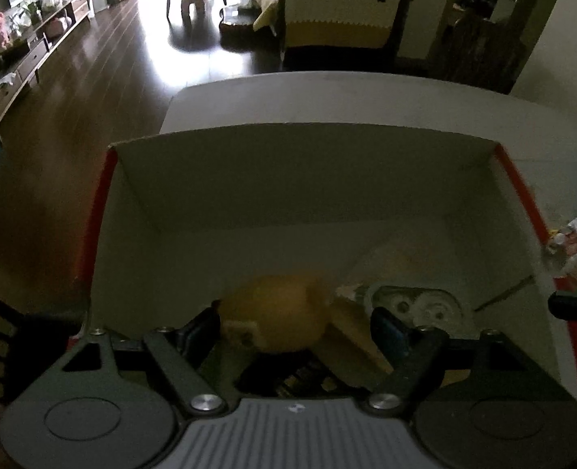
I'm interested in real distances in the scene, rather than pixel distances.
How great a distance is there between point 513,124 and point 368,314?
478 mm

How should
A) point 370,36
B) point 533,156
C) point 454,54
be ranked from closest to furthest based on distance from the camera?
point 533,156 < point 454,54 < point 370,36

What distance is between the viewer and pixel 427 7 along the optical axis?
1457 mm

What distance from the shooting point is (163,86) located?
1639 mm

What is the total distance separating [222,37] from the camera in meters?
2.023

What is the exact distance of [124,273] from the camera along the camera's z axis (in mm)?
164

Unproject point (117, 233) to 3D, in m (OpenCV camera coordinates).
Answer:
(-0.100, -0.001, 0.159)

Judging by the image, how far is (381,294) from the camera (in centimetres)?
19.3

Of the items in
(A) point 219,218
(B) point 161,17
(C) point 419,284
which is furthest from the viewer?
(B) point 161,17

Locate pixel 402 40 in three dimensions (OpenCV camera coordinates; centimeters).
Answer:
(76.0, -132.8, 166.1)

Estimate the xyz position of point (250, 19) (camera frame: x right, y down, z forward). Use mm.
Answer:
(-303, -1661, 1915)

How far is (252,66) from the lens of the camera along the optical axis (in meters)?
1.779

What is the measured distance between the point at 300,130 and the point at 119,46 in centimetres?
283.6

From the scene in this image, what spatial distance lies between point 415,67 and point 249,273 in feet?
7.183

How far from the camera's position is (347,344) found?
201mm

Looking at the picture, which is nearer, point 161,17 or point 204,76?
point 204,76

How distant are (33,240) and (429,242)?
61.04 inches

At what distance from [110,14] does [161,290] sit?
4193 mm

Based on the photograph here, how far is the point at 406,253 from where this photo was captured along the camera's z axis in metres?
0.252

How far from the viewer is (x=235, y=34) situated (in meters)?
1.956

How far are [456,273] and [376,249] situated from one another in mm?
83

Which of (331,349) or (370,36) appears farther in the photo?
(370,36)

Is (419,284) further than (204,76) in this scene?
No
